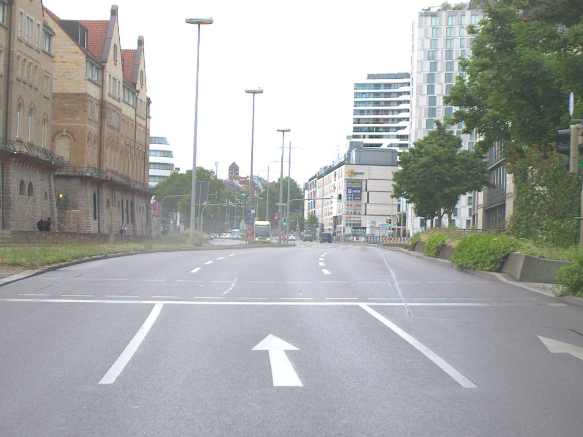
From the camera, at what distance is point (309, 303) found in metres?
22.3

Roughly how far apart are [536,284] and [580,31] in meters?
9.01

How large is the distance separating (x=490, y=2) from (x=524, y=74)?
2408 millimetres

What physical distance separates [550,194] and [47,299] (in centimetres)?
2080

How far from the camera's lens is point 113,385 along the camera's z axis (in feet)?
40.2

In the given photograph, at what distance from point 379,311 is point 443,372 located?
7.06 meters

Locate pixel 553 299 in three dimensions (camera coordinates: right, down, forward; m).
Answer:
(4.11, 1.26, 23.45)

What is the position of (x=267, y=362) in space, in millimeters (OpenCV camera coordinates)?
(-225, 1360, 14214)

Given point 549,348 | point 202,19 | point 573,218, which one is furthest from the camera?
point 202,19

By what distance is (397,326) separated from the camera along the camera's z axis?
1822 cm

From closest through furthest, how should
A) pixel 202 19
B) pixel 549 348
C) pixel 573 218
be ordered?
pixel 549 348
pixel 573 218
pixel 202 19

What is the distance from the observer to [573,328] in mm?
18138

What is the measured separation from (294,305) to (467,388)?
9728mm

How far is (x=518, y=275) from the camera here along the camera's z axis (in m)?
29.7

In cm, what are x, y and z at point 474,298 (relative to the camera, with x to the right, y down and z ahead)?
(290, 126, 2379)

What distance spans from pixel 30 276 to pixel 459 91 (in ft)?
107

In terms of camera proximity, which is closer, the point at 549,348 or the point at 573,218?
the point at 549,348

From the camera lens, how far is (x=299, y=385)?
12.6 meters

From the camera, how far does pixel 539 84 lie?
45.2 meters

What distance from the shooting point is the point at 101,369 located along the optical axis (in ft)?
43.7

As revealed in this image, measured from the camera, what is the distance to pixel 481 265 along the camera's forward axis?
33.9 m
